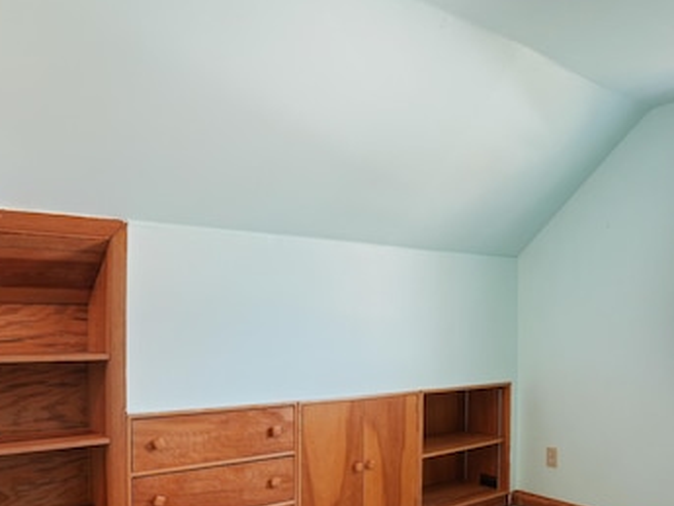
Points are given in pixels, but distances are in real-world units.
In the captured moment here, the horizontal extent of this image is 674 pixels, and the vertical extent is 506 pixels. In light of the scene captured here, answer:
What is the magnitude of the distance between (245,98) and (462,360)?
2.06m

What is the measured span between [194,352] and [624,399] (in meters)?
2.36

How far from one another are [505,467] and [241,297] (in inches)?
83.3

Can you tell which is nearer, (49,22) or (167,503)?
(49,22)

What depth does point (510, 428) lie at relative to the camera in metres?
3.70

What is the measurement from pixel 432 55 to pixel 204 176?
3.27ft

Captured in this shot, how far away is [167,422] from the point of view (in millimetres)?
2392

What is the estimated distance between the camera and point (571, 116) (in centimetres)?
305

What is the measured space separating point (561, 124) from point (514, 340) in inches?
56.2

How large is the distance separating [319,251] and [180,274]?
28.6 inches

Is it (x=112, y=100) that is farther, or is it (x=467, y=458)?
(x=467, y=458)

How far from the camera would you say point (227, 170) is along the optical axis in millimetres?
2421

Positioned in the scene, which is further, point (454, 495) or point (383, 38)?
point (454, 495)

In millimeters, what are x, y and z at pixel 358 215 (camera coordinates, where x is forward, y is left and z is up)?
(2930, -105, 169)

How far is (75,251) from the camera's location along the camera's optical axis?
234 centimetres

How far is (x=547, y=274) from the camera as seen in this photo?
3.72 m

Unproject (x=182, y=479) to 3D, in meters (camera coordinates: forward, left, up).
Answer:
(2.40, 0.64, -0.94)

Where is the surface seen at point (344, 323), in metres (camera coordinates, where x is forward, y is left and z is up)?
(3.01, -0.04, -0.36)

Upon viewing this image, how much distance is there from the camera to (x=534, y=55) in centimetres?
264

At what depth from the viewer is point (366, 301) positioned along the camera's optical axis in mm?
3111

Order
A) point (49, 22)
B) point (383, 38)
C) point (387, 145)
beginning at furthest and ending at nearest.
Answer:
point (387, 145)
point (383, 38)
point (49, 22)

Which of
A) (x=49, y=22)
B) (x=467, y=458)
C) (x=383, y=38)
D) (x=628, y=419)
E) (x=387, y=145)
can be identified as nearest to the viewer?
(x=49, y=22)

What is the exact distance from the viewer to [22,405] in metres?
2.33
